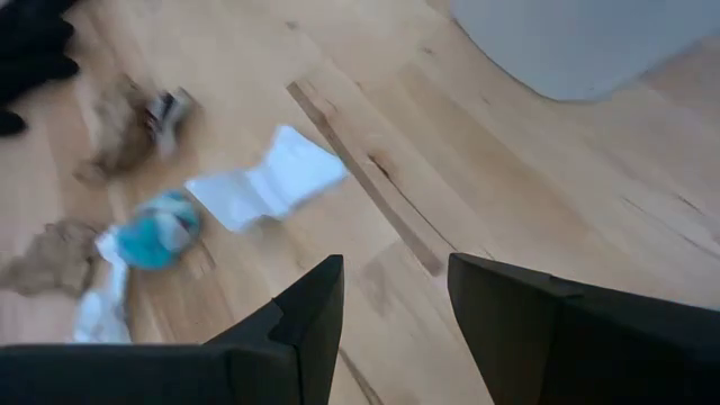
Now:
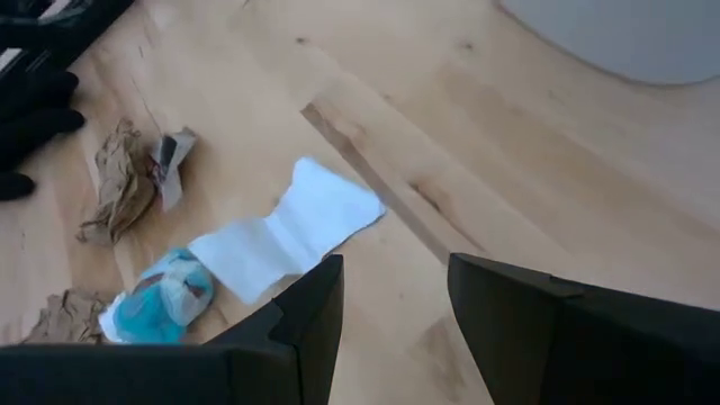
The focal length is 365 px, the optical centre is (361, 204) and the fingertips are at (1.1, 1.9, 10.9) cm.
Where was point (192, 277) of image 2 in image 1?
[183, 214]
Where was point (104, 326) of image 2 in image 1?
[102, 248]
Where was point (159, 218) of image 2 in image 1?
[152, 164]
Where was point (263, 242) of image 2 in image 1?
[244, 189]
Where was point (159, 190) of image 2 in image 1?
[154, 140]
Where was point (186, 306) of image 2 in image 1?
[176, 237]
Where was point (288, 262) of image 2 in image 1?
[264, 207]
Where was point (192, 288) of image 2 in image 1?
[183, 223]
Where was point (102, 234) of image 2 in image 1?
[98, 173]
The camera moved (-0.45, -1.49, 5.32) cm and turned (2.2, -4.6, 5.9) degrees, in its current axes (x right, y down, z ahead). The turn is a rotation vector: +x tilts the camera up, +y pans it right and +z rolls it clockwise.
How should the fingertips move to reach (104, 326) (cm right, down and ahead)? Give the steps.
In image 1: (102, 248)
Lens distortion: small
With the camera's turn undone = (102, 248) rotated by (-2.2, 4.6, -5.9) degrees = (148, 284)
Shift in x = 148 - 104 = 44 px
Pixels from centre = 148 - 361 = -213 px
Depth = (focal length · move right - pixels from centre · move ahead) / shift = (365 · (-0.45) - (-213) · 5.32) / 44 = (-164.25 - (-1133.16)) / 44 = 968.91 / 44 = 22.0 cm
Right of the camera ≈ -15.7 cm
Down from the camera ≈ 7.5 cm
Offset = (right, down, depth) - fingertips = (-15.7, 7.5, 22.0) - (1.1, 1.9, 10.9) = (-16.8, 5.6, 11.1) cm
Between the fingers? no
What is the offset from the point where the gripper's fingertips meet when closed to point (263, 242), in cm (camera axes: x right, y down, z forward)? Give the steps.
In image 1: (244, 189)
Lens distortion: small
With the camera's turn undone = (244, 189) rotated by (-2.2, 4.6, -5.9) degrees = (275, 214)
Shift in y = 214 - 242 = -28 px
Pixels from centre = 214 - 204 = 10 px
Depth = (focal length · move down - pixels from centre · move ahead) / shift = (365 · (-1.49) - 10 · 5.32) / (-28) = (-543.85 - 53.2) / (-28) = -597.05 / (-28) = 21.3 cm
Right of the camera = (x - centre x) · depth / focal length = (263 - 361) · 21.3 / 365 = -5.7 cm
Down from the camera = (y - centre y) · depth / focal length = (242 - 204) · 21.3 / 365 = 2.2 cm
Offset = (right, down, depth) - fingertips = (-5.7, 2.2, 21.3) - (1.1, 1.9, 10.9) = (-6.8, 0.3, 10.4) cm
Between the fingers? no
